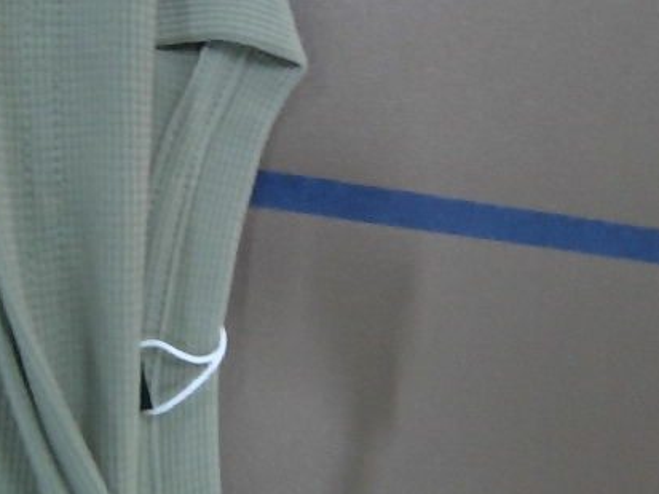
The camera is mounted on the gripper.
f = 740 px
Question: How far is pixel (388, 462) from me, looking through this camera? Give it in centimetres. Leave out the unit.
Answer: 20.0

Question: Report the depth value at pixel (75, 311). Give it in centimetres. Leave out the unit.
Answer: 17.1

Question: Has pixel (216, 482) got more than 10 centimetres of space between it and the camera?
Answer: yes

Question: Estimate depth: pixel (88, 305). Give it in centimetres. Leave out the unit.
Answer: 17.2

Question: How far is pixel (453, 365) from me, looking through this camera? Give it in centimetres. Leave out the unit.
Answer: 20.4

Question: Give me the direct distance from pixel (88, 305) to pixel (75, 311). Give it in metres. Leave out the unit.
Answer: 0.003

